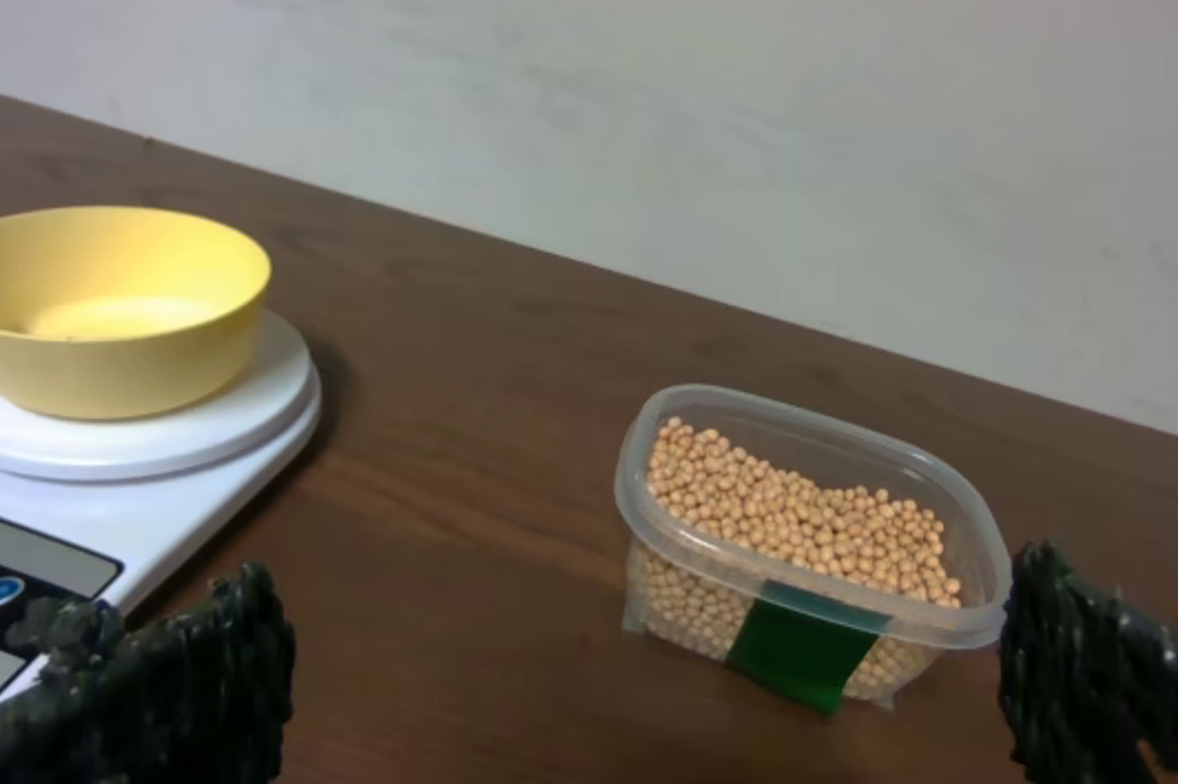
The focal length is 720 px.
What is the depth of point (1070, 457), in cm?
50.5
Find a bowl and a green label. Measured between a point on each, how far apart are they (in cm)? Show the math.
Bowl: at (98, 297), depth ≈ 33.2 cm
Green label: at (798, 652), depth ≈ 27.6 cm
Offset across the image ≈ 34.4 cm
Depth offset = 33.2 − 27.6 = 5.6 cm
Total distance = √(offset across the image² + depth offset²) = √(34.4² + 5.6²) = 34.9 cm
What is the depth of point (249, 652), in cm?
8.7
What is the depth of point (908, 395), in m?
0.534
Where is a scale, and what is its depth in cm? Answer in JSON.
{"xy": [78, 506], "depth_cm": 26.6}
